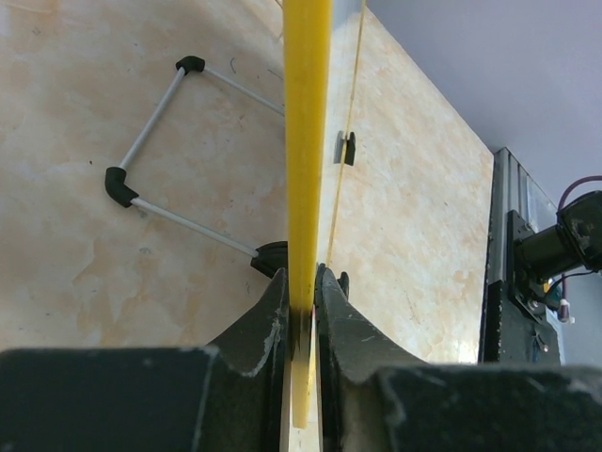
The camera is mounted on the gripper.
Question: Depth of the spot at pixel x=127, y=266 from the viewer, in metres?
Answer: approximately 0.221 m

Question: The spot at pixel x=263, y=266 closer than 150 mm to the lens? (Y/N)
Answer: N

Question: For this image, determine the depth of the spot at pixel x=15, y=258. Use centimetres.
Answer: approximately 19.0 cm

